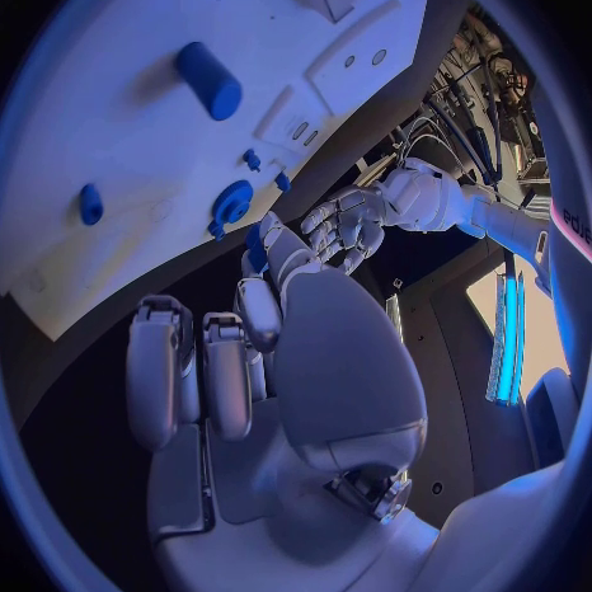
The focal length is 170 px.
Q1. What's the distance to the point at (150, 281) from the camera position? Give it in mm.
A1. About 193 millimetres from the camera.

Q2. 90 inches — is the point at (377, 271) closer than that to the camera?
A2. No.

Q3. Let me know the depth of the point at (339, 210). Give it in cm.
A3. About 26.3 centimetres from the camera.

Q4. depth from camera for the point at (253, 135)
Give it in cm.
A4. Close to 13.5 centimetres.

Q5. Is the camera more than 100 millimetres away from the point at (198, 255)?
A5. Yes.

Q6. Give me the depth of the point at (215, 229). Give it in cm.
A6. 21.2 centimetres.

